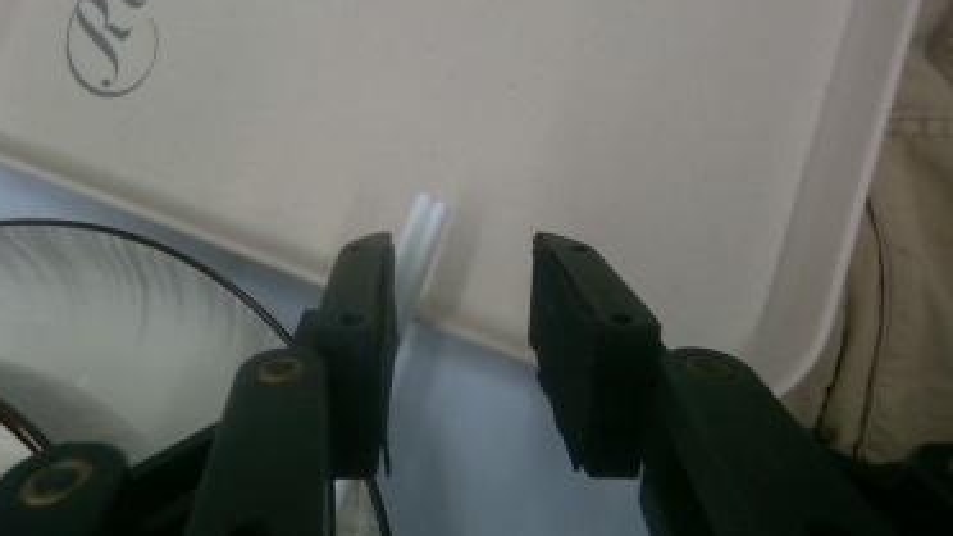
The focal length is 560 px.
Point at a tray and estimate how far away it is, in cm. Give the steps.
Pixel: (623, 88)
Edges: (6, 162), (872, 162)
Apparent span = 872 − 6 = 866 px
Real span ≈ 23.2 cm
Distance = focal length × real span / apparent span = 560 × 23.2 / 866 = 15.0 cm
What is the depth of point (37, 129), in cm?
16.6
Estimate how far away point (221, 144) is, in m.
0.163
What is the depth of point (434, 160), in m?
0.161
